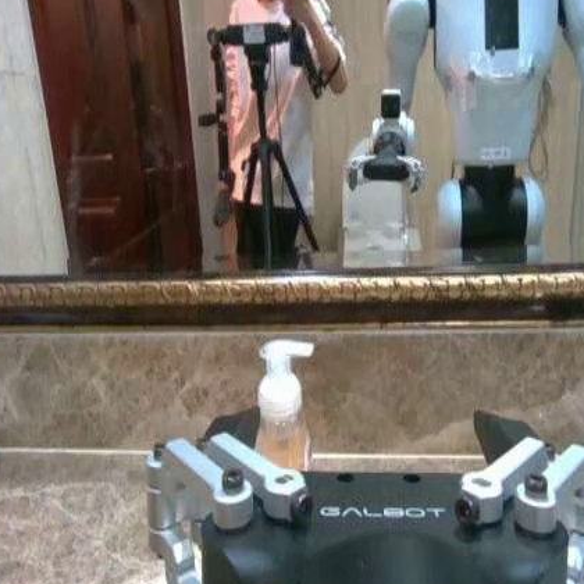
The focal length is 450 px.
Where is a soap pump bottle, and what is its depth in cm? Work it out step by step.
Position in the image: (281, 440)
Edges: (259, 403), (302, 405)
Span in pixels = √((302 - 259)² + (405 - 403)²) = 43 px
Actual span ≈ 3.8 cm
Distance = focal length · actual span / span in pixels = 450 · 3.8 / 43 = 39.8 cm
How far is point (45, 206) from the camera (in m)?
1.072
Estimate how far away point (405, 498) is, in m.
0.126
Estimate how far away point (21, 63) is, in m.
1.008
